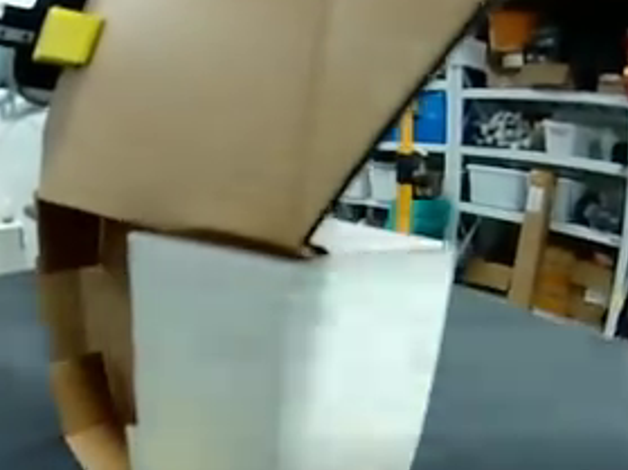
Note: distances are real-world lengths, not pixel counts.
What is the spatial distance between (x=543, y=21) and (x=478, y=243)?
1.52 meters

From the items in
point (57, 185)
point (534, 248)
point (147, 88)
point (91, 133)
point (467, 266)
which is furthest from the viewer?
point (467, 266)

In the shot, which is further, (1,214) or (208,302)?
(1,214)

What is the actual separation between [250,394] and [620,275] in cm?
257.7

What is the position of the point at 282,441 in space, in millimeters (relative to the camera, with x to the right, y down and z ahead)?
(-5, 38, 81)

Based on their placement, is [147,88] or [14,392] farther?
[14,392]

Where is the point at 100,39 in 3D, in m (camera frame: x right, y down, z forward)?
(-0.081, -0.082, 0.163)

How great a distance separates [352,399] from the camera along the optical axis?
0.09 meters

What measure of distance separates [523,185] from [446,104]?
75.0 centimetres

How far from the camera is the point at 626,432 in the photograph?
259mm

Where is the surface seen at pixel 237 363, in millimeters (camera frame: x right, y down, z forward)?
(-15, 24, 87)

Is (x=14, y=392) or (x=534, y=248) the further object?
(x=534, y=248)

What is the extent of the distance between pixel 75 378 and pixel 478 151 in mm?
2800

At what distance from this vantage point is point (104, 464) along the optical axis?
20.3 cm

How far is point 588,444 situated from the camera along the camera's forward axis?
0.812ft

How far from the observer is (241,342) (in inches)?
3.38

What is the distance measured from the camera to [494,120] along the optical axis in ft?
8.81

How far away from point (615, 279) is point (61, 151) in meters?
2.61

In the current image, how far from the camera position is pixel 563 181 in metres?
2.31

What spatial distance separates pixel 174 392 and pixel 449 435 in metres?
0.22

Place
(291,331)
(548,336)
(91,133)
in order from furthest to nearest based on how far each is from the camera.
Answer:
(548,336) → (91,133) → (291,331)

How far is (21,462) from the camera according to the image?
0.20 metres

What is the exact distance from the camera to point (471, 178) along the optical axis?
2818mm
